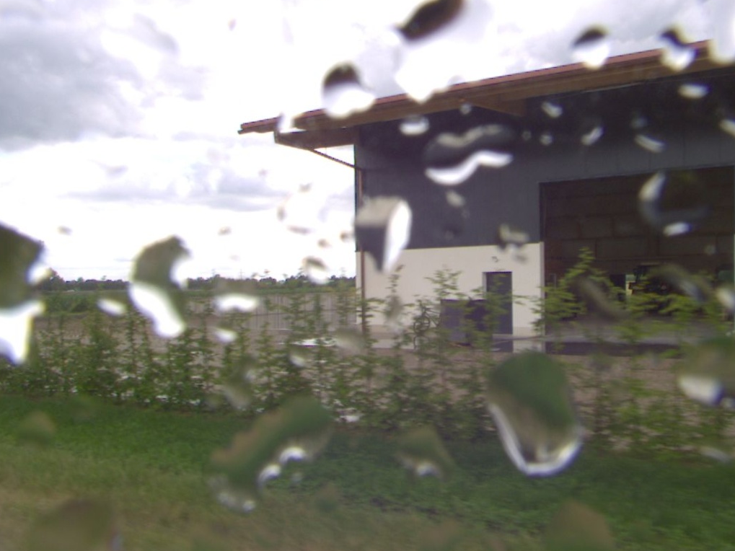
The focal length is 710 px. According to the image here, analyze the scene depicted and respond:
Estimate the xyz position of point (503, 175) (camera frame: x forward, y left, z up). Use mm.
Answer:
(24537, -4747, 3320)

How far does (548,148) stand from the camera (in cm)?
2364

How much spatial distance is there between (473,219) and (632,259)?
2161cm

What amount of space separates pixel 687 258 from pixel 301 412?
3795 centimetres

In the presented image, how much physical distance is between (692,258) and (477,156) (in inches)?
874

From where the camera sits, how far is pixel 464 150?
1000 inches

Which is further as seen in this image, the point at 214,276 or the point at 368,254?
the point at 368,254

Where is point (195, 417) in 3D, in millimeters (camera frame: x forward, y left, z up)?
(9249, 2229, -1778)

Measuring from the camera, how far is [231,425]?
8.70 metres

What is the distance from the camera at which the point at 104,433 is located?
9238mm

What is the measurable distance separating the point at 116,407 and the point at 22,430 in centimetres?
122

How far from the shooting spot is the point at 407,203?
26.6 m

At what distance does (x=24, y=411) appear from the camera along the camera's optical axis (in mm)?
10759

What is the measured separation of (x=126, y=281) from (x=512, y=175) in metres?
16.8

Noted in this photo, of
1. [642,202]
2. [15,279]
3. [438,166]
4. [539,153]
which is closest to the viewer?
[15,279]

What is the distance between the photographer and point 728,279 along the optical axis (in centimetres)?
3247

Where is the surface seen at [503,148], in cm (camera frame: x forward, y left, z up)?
(2458, -476, 423)

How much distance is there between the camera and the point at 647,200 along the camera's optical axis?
42.5 m

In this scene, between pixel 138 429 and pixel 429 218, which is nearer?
pixel 138 429

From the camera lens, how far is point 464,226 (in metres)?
25.3

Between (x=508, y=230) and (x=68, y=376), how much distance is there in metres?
16.5

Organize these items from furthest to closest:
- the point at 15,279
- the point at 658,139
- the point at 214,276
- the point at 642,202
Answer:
the point at 642,202
the point at 658,139
the point at 15,279
the point at 214,276
